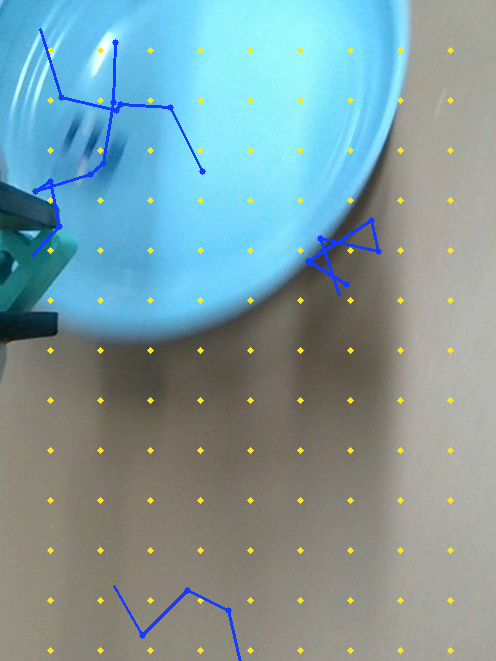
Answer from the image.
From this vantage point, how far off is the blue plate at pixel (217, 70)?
21.1 cm
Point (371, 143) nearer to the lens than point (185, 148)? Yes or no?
yes
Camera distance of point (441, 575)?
17.9 cm
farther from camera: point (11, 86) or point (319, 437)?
point (11, 86)
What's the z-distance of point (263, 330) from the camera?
20.4 cm
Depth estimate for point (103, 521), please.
22.4 cm
